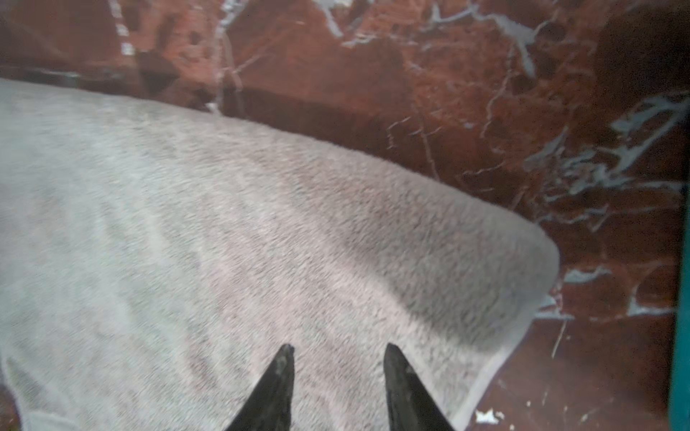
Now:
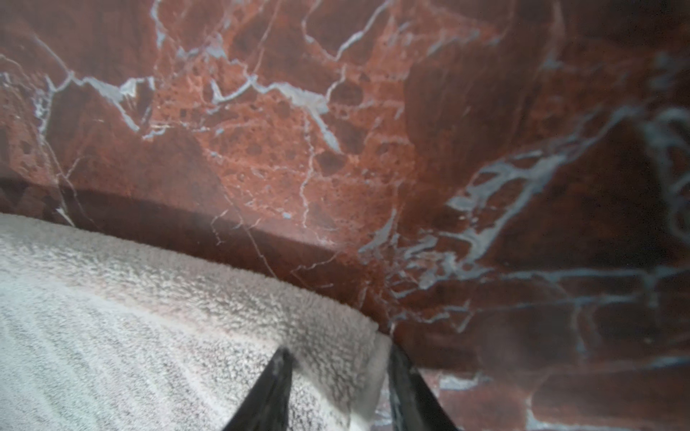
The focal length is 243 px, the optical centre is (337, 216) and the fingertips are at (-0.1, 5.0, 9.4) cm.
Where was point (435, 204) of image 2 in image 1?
[600, 124]
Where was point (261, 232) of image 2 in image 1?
[437, 140]
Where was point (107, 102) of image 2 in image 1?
[315, 7]
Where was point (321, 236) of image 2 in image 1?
[495, 145]
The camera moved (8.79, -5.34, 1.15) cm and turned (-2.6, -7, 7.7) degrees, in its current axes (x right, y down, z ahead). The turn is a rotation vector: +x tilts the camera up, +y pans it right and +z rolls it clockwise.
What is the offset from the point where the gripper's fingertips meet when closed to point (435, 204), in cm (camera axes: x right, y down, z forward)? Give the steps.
In image 1: (600, 124)
Lens distortion: small
Corrected for the turn = (600, 124) rotated by (2.6, 7, -7.7) degrees = (663, 52)
Disparity in x = 663 − 435 = 228 px
Pixels from centre = 663 − 337 = 326 px
Depth = (focal length × move right − pixels from centre × move ahead) ÷ disparity = (243 × 8.79 − 326 × 1.15) ÷ 228 = (2135.97 − 374.9) ÷ 228 = 1761.07 ÷ 228 = 7.7 cm
Right of the camera = (x − centre x) × depth ÷ focal length = (435 − 337) × 7.7 ÷ 243 = 3.1 cm
Down from the camera = (y − centre y) × depth ÷ focal length = (204 − 216) × 7.7 ÷ 243 = -0.4 cm
From the fingertips = (right, down, depth) − fingertips = (3.1, -0.4, 7.7) − (-0.1, 5.0, 9.4) = (3.2, -5.4, -1.7) cm
Would closing now pinch that exact spot? no
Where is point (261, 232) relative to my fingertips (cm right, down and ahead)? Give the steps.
In image 1: (437, 140)
Lens distortion: small
Corrected for the turn = (437, 140) rotated by (2.6, 7, -7.7) degrees = (463, 107)
Disparity in x = 463 − 261 = 202 px
Pixels from centre = 463 − 337 = 126 px
Depth = (focal length × move right − pixels from centre × move ahead) ÷ disparity = (243 × 8.79 − 126 × 1.15) ÷ 202 = (2135.97 − 144.9) ÷ 202 = 1991.07 ÷ 202 = 9.9 cm
Right of the camera = (x − centre x) × depth ÷ focal length = (261 − 337) × 9.9 ÷ 243 = -3.1 cm
Down from the camera = (y − centre y) × depth ÷ focal length = (232 − 216) × 9.9 ÷ 243 = 0.7 cm
From the fingertips = (right, down, depth) − fingertips = (-3.1, 0.7, 9.9) − (-0.1, 5.0, 9.4) = (-3.0, -4.3, 0.5) cm
Would closing now pinch that exact spot? no
